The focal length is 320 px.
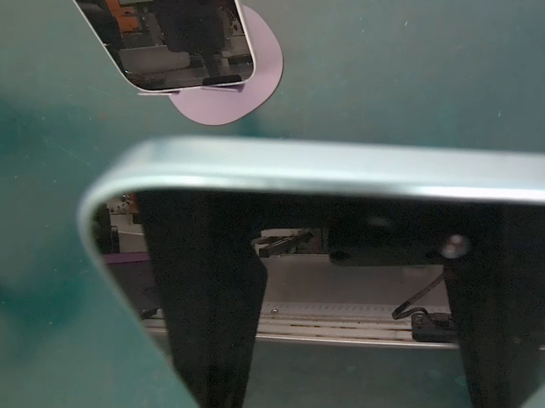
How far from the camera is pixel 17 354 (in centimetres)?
23.8

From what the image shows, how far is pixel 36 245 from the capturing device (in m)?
0.25

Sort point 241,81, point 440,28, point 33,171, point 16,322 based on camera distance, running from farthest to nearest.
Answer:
1. point 33,171
2. point 16,322
3. point 440,28
4. point 241,81

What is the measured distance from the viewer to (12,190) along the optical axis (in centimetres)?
26.6

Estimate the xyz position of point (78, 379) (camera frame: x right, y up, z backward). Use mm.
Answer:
(-111, -99, -225)

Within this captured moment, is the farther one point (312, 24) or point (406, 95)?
point (312, 24)

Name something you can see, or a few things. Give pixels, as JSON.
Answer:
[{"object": "phone", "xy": [380, 171]}]

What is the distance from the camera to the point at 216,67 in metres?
0.19

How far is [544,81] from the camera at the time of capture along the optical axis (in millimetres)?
186

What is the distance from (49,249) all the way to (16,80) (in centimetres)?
11.8

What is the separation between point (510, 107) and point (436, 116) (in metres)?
0.05

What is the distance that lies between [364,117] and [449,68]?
0.07m

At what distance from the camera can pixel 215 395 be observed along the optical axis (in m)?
0.08

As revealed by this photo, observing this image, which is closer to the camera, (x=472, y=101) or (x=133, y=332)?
(x=472, y=101)

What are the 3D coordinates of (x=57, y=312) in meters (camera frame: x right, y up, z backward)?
(-0.127, -0.064, -0.238)

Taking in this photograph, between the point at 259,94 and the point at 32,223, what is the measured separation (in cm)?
16.7

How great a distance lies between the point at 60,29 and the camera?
0.29m

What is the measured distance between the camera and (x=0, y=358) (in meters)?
0.24
